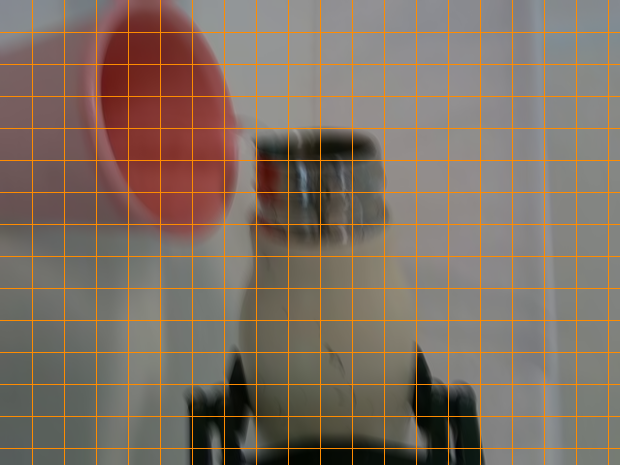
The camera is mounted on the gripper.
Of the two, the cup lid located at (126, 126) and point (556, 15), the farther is point (556, 15).
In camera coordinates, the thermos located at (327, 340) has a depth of 0.12 metres.
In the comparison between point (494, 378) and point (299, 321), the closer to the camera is point (299, 321).
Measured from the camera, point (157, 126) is 0.14 metres away.
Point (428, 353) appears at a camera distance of 0.47 metres.
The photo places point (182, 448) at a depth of 0.24 metres.
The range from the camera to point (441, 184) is 0.48 metres.
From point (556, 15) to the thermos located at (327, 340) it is 0.66 metres.
